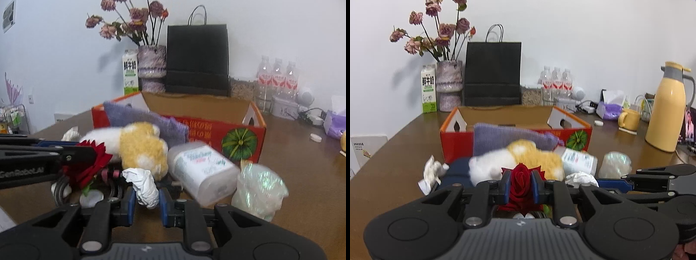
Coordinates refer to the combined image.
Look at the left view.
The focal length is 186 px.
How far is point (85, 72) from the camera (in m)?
1.052
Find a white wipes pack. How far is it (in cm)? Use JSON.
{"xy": [198, 170], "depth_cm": 20.7}
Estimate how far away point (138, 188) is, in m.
0.135
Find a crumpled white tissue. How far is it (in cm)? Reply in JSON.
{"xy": [144, 184], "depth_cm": 13.6}
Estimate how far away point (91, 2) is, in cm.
82.7
